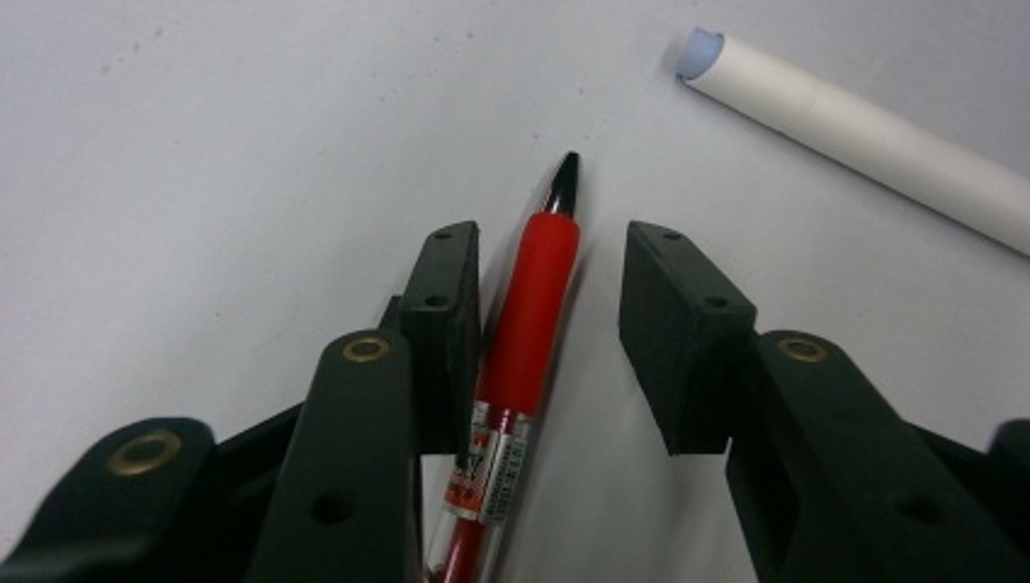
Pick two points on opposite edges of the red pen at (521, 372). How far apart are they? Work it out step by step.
True span ≈ 1.1 cm
Edge pixels: (486, 362), (542, 379)
Apparent span = √((542 - 486)² + (379 - 362)²) = 59 px
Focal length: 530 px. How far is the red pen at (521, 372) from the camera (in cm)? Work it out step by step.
Distance from the camera = focal length × true span / apparent span = 530 × 1.1 / 59 = 9.9 cm
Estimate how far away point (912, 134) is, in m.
0.106
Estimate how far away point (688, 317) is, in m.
0.071
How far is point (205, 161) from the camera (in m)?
0.117
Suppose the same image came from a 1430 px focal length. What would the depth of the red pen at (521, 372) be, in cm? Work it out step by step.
Distance from the camera = focal length × true span / apparent span = 1430 × 1.1 / 59 = 26.7 cm
